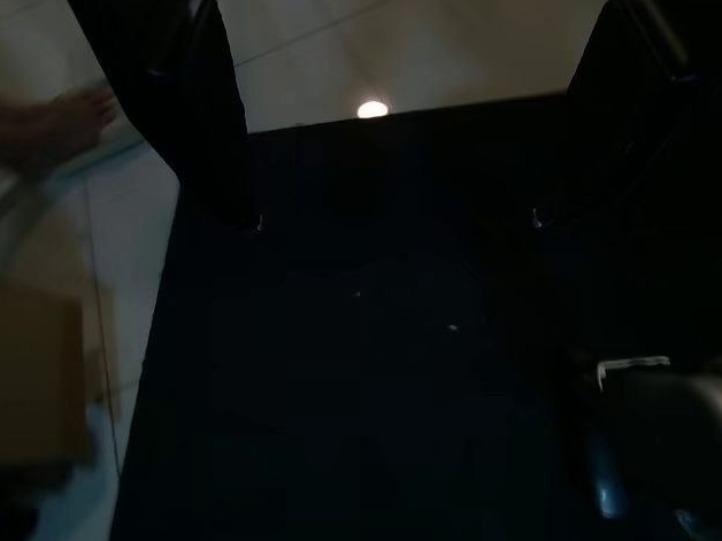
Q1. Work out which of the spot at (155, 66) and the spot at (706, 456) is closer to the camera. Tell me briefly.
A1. The spot at (155, 66) is the nearer one.

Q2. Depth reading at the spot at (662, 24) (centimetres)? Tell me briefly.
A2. 7.1cm from the camera.

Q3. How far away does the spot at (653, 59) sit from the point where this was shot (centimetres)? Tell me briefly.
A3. It's about 7.1cm away.

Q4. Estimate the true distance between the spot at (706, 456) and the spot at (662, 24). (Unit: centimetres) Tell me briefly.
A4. My estimate is 23.8cm.

